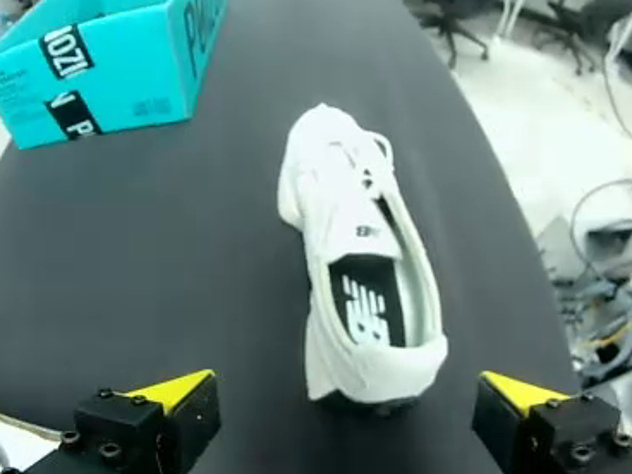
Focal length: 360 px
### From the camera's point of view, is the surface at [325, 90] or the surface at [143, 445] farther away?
The surface at [325, 90].

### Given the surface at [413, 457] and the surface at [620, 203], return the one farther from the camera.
The surface at [620, 203].

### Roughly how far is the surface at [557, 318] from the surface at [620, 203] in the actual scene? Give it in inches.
74.1 inches.

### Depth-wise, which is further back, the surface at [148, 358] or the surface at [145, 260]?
The surface at [145, 260].

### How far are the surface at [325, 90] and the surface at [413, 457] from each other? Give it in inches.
17.3 inches.

